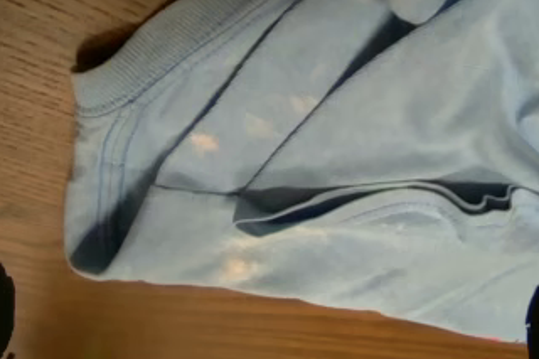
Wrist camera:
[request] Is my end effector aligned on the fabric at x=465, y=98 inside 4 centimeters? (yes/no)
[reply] no
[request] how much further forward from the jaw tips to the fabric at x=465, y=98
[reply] 0.121 meters
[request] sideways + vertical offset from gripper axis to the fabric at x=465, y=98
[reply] 0.075 meters to the right; 0.021 meters down
